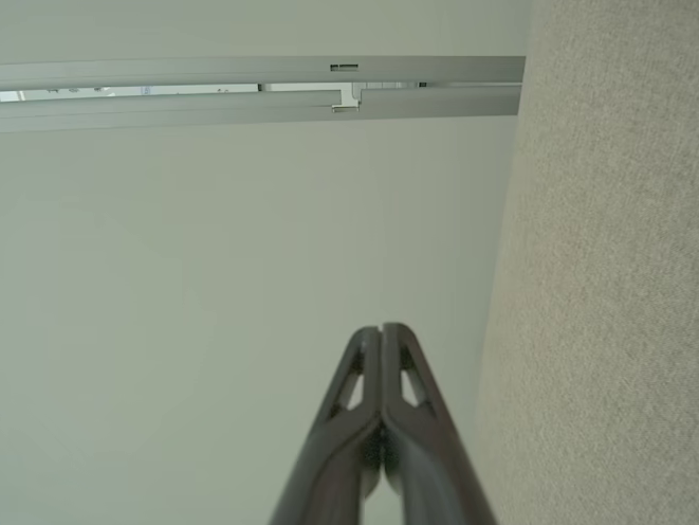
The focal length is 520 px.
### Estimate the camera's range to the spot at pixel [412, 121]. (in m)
0.699 metres.

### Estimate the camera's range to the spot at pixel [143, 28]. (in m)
0.642 metres.

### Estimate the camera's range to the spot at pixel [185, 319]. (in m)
0.836 metres.

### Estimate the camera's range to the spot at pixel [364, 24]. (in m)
0.647 metres.

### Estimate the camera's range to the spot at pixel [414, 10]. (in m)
0.640 metres.

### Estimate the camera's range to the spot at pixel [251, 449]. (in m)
0.983 metres.

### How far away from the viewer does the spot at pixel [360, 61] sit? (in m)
0.664 metres.

